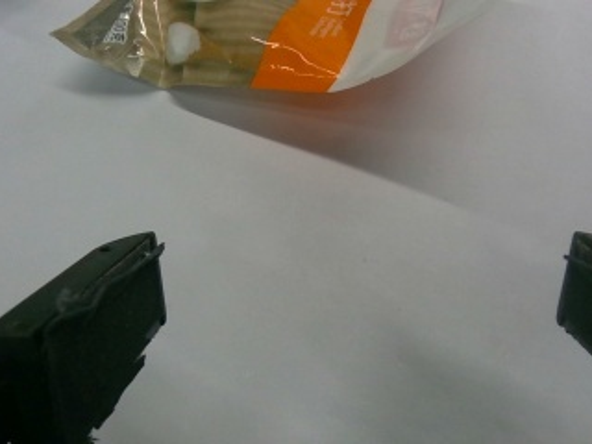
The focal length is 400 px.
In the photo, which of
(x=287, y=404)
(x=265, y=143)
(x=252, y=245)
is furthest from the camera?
(x=265, y=143)

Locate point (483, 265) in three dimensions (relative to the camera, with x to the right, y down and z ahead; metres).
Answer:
(0.071, 0.017, 0.148)

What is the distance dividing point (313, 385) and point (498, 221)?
3.80 inches

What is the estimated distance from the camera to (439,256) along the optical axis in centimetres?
15.1

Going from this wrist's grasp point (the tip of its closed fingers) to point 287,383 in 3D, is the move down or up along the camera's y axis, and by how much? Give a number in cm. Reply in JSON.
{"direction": "down", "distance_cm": 4.8}

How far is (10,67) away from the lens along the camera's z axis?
22.9 centimetres

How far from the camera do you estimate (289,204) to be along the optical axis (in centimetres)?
16.8

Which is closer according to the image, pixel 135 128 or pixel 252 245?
pixel 252 245

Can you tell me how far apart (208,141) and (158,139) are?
0.95 inches

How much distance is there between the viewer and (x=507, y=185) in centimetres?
16.4

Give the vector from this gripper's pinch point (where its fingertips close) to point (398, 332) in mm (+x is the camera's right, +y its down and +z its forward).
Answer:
(19, 32, 28)

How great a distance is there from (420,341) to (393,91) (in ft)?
0.40

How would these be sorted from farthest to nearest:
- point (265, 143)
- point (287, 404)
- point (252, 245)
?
point (265, 143)
point (252, 245)
point (287, 404)

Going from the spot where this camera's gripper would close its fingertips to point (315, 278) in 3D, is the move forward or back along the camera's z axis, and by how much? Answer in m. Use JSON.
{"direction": "forward", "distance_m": 0.040}

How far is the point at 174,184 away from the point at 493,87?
160 millimetres

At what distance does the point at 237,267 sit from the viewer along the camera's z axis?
0.16m

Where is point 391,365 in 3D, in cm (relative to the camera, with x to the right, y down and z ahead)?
(3.2, 4.9, 13.4)

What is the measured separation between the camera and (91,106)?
20.8 centimetres

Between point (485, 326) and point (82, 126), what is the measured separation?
0.655 ft

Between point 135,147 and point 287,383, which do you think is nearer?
point 287,383

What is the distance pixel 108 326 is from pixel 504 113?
0.612 feet

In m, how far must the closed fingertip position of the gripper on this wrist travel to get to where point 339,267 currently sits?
0.04

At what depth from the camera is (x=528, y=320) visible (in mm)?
137

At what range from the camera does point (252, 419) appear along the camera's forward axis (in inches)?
5.14

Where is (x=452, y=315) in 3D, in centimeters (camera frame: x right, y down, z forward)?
(5.6, 3.3, 14.0)

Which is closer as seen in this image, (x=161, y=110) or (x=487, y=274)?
(x=487, y=274)

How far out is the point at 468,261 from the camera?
14.9cm
